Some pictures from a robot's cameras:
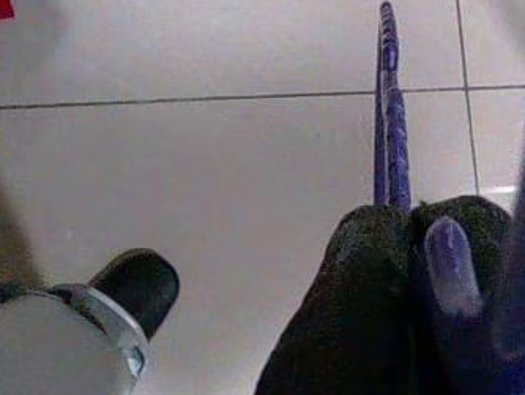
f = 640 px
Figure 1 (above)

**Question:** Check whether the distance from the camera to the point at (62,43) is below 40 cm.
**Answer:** no

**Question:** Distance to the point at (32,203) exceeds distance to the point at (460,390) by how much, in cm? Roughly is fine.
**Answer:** around 55 cm

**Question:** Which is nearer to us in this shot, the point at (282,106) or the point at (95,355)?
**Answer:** the point at (95,355)

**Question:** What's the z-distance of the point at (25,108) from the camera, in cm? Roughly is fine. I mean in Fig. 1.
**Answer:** around 61 cm

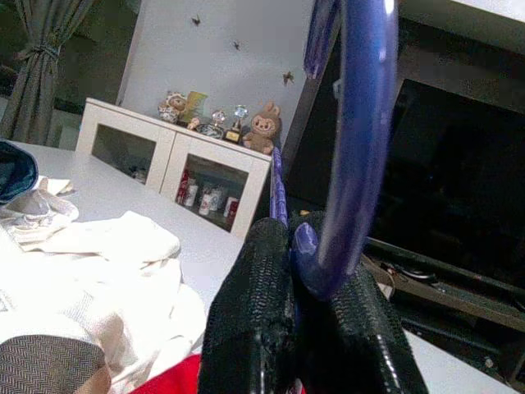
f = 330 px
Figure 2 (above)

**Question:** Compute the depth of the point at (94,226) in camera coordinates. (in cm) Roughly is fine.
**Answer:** around 44 cm

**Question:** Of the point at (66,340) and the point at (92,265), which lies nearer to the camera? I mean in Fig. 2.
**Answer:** the point at (66,340)

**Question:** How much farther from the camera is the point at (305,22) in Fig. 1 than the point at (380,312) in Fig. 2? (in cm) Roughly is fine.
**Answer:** 58 cm

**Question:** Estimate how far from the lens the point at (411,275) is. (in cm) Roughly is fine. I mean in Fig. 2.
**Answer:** around 129 cm

